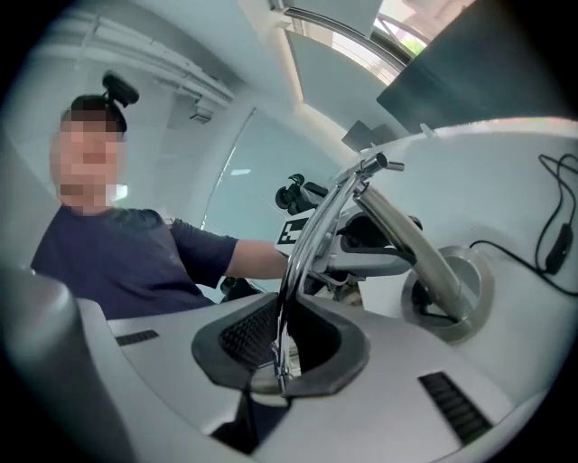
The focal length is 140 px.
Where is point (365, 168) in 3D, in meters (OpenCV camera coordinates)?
(0.050, -0.038, 0.077)

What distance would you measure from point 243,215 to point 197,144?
1720 millimetres

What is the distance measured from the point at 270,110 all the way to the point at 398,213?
2.439 metres

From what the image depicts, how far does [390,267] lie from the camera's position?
108 mm

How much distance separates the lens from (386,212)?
0.293ft

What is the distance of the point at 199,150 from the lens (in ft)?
7.172

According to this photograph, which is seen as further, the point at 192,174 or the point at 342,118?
the point at 192,174

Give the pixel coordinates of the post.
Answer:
(414,243)

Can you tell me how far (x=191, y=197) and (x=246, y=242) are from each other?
3117 mm

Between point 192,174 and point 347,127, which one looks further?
point 192,174

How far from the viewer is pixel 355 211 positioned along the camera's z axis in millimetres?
183

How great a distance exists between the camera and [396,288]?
0.222 meters

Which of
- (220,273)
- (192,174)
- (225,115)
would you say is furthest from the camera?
(192,174)

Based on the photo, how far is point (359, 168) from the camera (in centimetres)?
9.6

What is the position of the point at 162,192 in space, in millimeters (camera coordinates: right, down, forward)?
(-2981, -850, 2520)

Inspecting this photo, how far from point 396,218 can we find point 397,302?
22.8 cm

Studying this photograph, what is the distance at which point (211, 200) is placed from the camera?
2559 millimetres

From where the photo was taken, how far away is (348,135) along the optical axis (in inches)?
45.35
